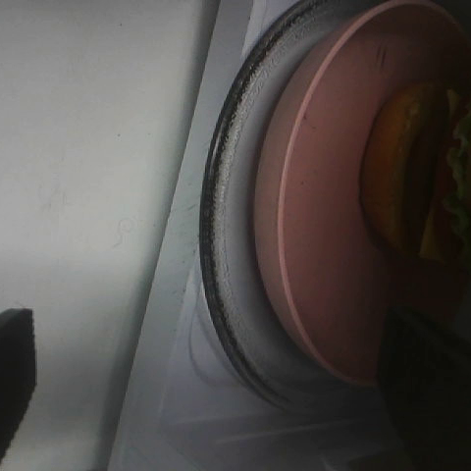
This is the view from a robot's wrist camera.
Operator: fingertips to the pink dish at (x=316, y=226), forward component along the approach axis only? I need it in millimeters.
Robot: 154
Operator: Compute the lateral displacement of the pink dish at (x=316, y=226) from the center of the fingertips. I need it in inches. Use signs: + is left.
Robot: -2.5
